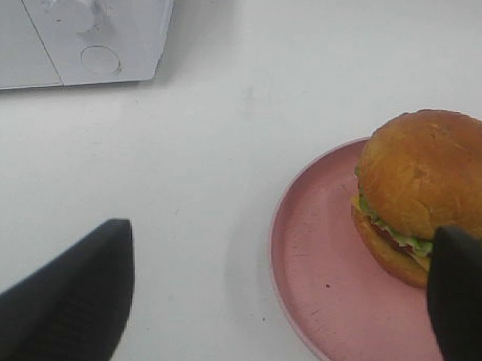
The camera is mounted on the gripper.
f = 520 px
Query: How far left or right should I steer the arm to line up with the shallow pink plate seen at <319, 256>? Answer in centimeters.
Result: Right 2.9 cm
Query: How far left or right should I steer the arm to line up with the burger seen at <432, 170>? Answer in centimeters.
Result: Right 9.3 cm
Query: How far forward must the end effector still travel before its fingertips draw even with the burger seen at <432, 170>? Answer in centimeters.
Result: About 18.8 cm
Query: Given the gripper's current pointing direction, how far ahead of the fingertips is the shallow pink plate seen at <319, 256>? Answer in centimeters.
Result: About 22.7 cm
